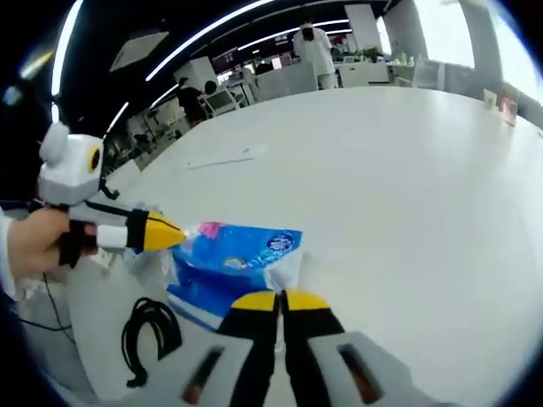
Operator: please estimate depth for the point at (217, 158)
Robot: 43.2 centimeters.
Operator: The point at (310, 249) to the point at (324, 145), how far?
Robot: 21.2 centimeters.
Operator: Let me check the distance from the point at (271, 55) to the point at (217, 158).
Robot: 307.1 centimeters.
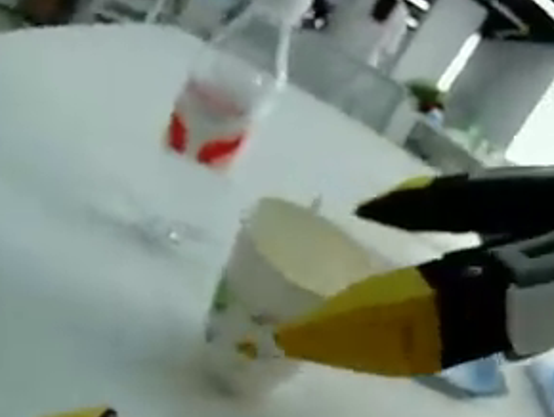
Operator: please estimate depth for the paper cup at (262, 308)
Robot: 15.8 centimeters.
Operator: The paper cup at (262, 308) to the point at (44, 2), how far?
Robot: 368.2 centimeters.
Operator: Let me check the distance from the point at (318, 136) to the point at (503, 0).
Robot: 509.8 centimeters.
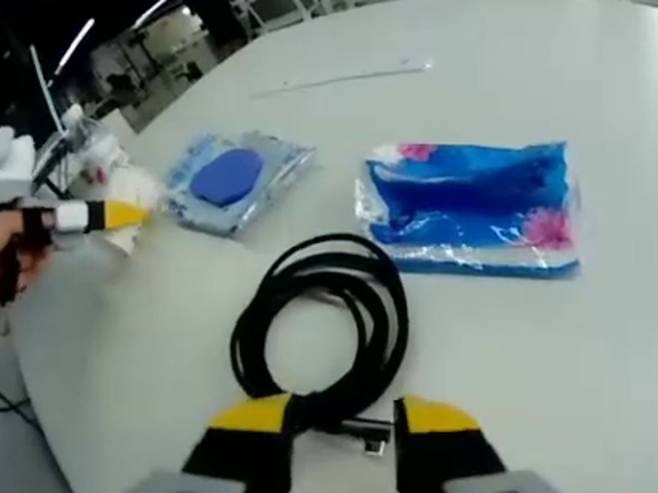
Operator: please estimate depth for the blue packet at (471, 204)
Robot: 19.2 centimeters.
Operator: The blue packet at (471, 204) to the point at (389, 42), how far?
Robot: 43.7 centimeters.
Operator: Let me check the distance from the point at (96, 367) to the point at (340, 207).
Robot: 27.2 centimeters.
